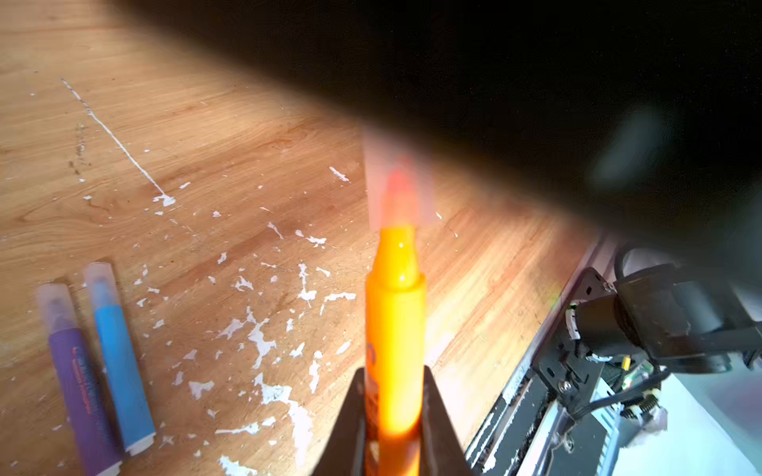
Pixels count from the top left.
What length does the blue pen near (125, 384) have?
13.5 centimeters
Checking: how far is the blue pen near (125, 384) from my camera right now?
18.7 centimeters
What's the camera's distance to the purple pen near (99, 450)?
17.0 centimeters
